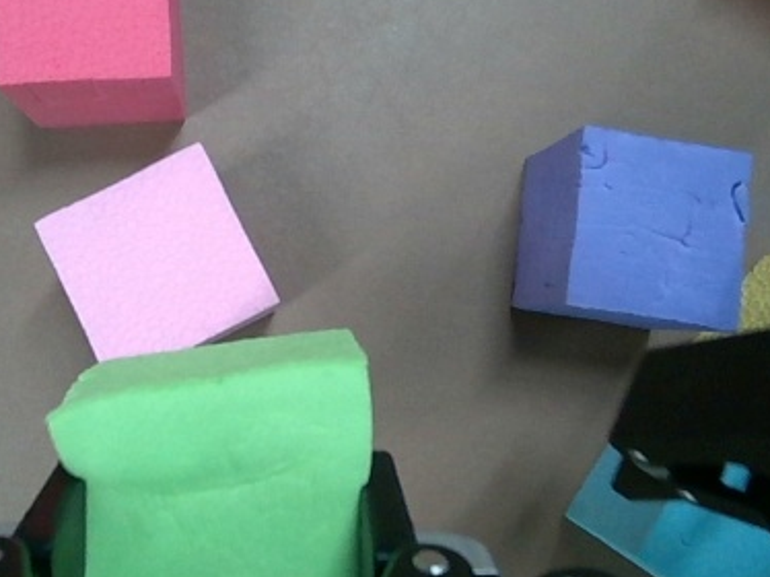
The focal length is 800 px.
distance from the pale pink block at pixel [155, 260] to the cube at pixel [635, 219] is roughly 0.160 m
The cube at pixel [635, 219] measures 0.077 m across.
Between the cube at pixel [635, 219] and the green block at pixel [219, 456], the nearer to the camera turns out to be the green block.
